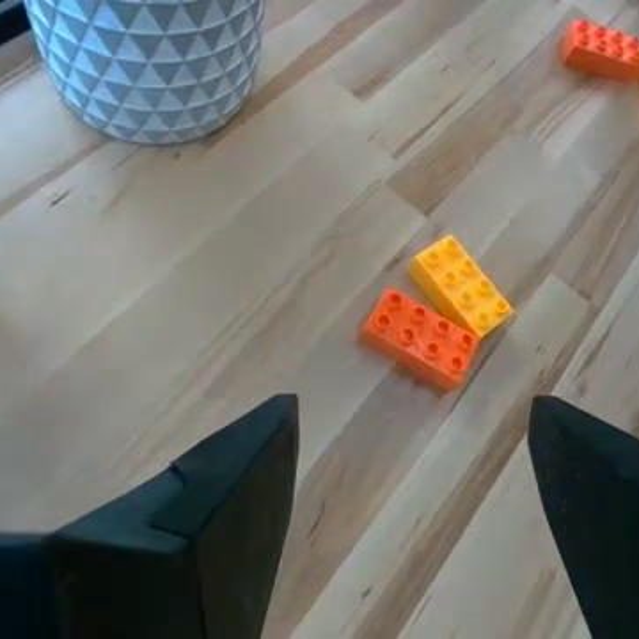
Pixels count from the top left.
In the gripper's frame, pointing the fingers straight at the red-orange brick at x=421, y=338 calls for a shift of 0.02 m right and 0.06 m down.
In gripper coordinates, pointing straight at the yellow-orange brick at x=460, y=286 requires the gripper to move down.
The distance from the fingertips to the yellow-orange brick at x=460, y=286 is 0.25 m.
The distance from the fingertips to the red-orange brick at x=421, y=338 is 0.22 m.
